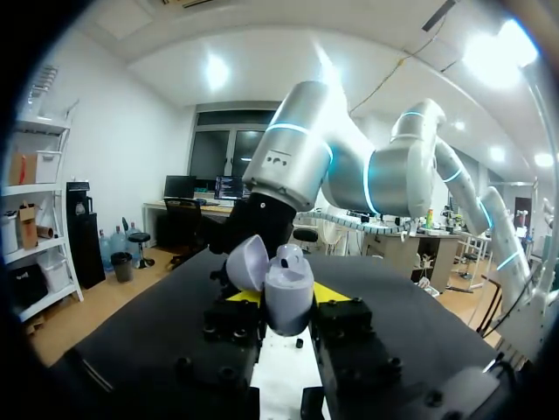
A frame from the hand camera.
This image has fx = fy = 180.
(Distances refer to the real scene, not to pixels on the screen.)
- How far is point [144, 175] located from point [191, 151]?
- approx. 1.17m
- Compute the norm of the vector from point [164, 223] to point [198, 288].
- approx. 2.71m
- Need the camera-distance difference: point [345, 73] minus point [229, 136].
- approx. -1.31m
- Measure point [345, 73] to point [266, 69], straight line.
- approx. 0.98m
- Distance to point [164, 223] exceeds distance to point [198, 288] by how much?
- approx. 2.08m
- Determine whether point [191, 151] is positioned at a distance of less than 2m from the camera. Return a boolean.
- false
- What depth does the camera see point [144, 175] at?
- approx. 2.04m
